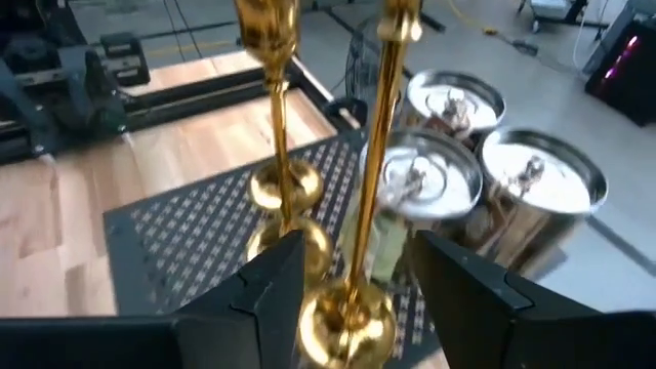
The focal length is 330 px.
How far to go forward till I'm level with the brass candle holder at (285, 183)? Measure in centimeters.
8.9 cm
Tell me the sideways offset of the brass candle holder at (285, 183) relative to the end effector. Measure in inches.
1.5 in left
